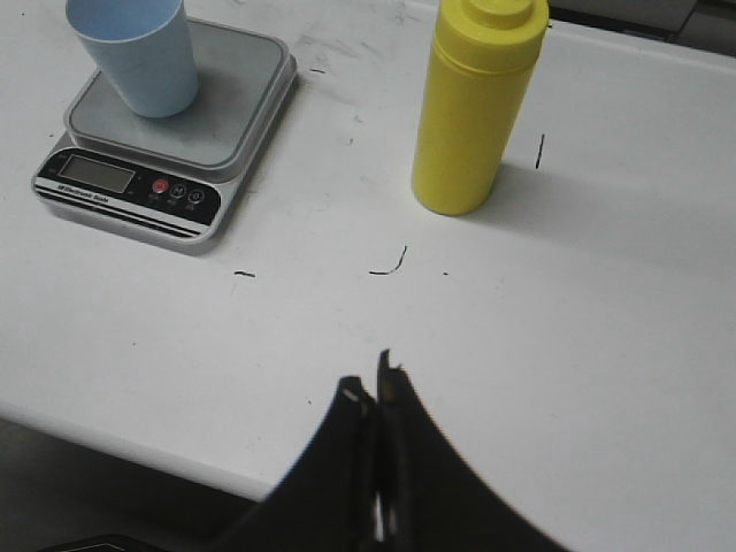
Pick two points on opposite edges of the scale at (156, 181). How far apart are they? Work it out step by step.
Physical size ~ 14.7 cm
Opposite edges: (84, 85), (250, 168)
Apparent size = sqrt((250 - 84)**2 + (168 - 85)**2) = 186 px
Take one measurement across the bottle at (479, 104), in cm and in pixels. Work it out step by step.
Physical size ~ 5.8 cm
Opposite edges: (424, 94), (517, 111)
Apparent size = sqrt((517 - 424)**2 + (111 - 94)**2) = 95 px
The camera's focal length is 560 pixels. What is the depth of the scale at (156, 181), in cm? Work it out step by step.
Depth = focal length * physical size / apparent size = 560 * 14.7 / 186 = 44.3 cm
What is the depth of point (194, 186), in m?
0.424
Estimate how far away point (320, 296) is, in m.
0.409
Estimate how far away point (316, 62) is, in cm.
52.1
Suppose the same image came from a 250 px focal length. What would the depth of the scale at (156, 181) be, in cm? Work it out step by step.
Depth = focal length * physical size / apparent size = 250 * 14.7 / 186 = 19.8 cm
